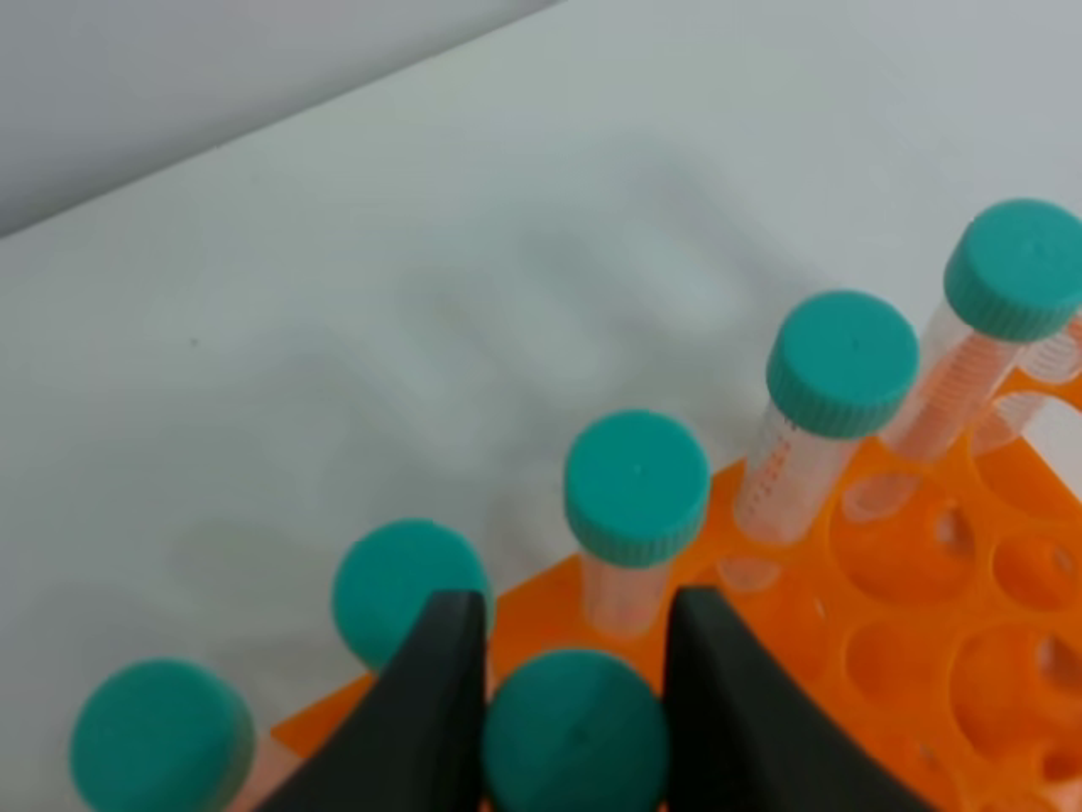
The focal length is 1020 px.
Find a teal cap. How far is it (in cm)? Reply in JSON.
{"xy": [577, 735], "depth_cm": 10.3}
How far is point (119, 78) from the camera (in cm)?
31.6
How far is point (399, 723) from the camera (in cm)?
9.1
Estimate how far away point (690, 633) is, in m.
0.107
